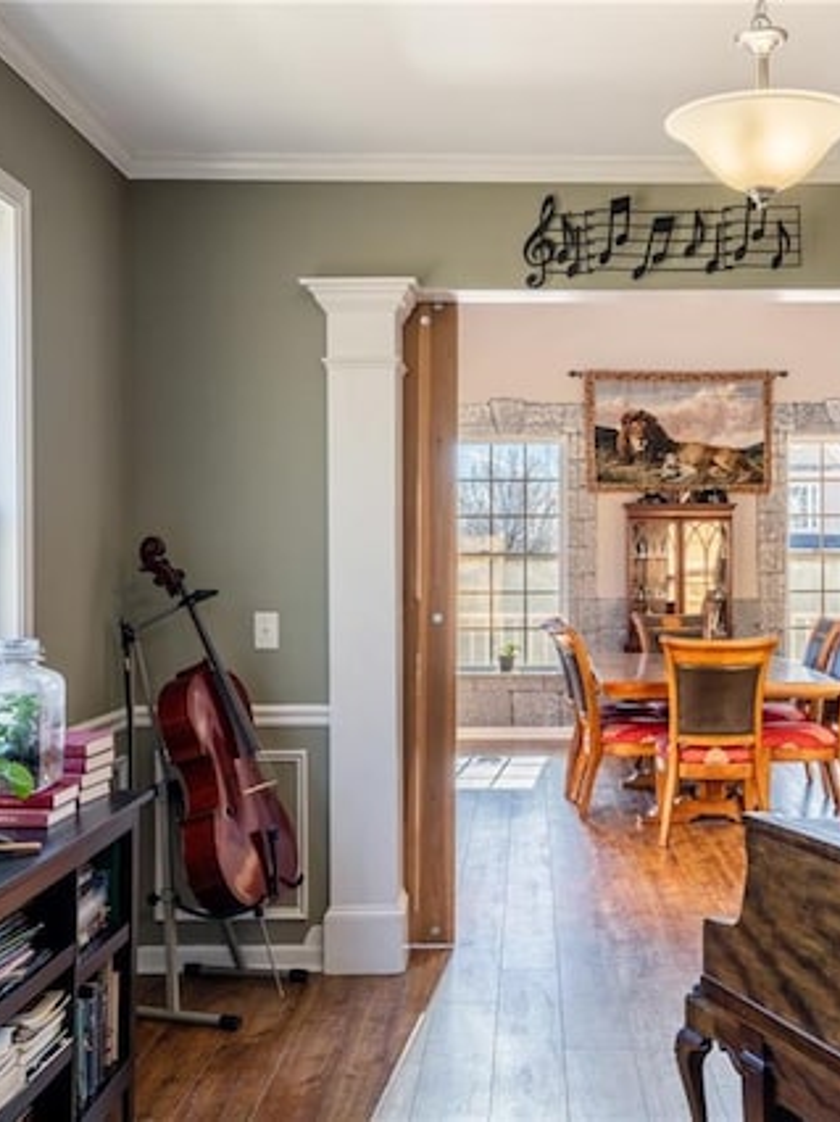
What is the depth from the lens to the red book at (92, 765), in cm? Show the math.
Edges: (63, 766), (114, 763)
Physical size parallel to the image plane ≈ 11.5 cm
Apparent size = √((114 − 63)² + (766 − 763)²) = 51 px
Focal length ≈ 1100 px
Depth = focal length × physical size ÷ apparent size = 1100 × 11.5 ÷ 51 = 248.0 cm
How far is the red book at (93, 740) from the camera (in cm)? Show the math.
Edges: (64, 742), (116, 742)
Physical size parallel to the image plane ≈ 11.8 cm
Apparent size = 116 − 64 = 52 px
Depth = focal length × physical size ÷ apparent size = 1100 × 11.8 ÷ 52 = 249.6 cm
